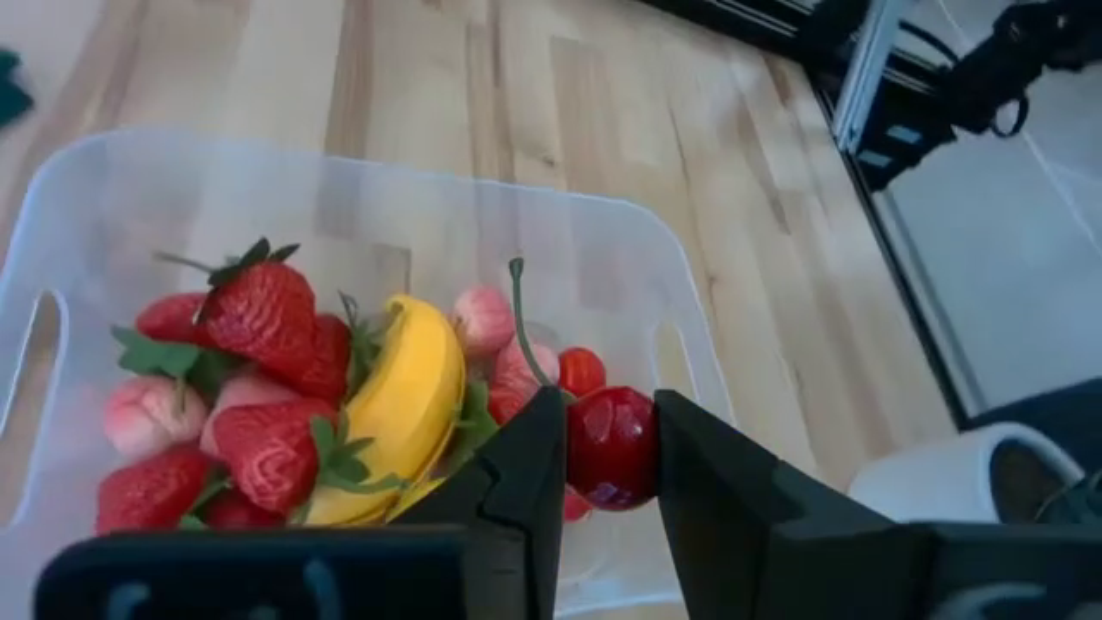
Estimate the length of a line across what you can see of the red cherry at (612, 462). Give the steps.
Physical size ≈ 2.2 cm
Edge pixels: (612, 386), (612, 510)
Size in pixels = 510 - 386 = 124 px
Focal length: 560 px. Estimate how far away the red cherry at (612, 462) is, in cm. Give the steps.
Distance = focal length · physical size / size in pixels = 560 · 2.2 / 124 = 9.9 cm
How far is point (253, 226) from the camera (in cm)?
23.8
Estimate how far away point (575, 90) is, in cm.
37.9
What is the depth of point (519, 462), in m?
0.074
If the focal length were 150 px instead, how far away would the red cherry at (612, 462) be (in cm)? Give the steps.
Distance = focal length · physical size / size in pixels = 150 · 2.2 / 124 = 2.7 cm
